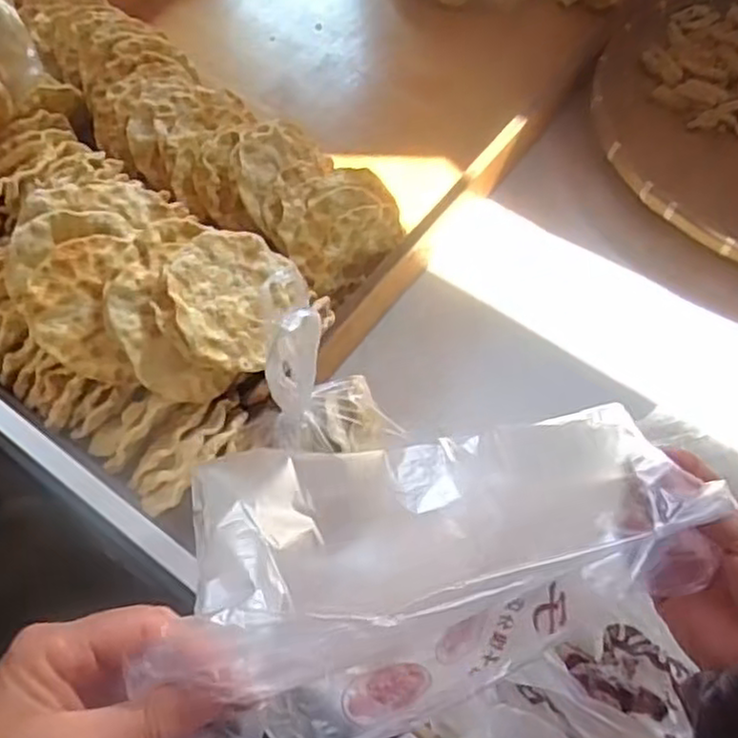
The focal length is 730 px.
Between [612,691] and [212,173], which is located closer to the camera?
[612,691]

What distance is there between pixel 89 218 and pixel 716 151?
0.770m

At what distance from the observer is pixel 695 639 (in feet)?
1.225

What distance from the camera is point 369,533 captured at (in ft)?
1.542

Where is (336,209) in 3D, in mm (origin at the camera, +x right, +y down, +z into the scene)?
(-34, -165, 747)

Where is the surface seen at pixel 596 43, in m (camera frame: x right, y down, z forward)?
(0.303, -0.434, 0.966)

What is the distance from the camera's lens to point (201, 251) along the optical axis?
62.5cm

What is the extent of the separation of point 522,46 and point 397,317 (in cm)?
46.1

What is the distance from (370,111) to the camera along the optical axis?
3.281ft

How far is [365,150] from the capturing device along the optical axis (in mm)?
971

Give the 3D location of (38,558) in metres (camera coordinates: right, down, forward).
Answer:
(-0.687, 0.393, 1.507)

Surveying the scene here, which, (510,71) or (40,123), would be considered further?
(510,71)

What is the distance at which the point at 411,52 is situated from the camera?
40.67 inches

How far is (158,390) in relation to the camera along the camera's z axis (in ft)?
2.015

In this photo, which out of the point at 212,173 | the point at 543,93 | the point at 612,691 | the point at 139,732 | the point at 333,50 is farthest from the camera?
the point at 333,50

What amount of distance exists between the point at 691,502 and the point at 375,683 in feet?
0.651

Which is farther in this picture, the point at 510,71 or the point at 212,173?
the point at 510,71

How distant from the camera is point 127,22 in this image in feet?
2.955

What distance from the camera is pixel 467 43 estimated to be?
40.43 inches

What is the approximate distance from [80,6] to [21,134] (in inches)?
9.30

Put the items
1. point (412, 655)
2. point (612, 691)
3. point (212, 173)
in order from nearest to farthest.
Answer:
point (412, 655) → point (612, 691) → point (212, 173)

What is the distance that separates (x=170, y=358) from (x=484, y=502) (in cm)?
29.2

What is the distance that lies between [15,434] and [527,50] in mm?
817
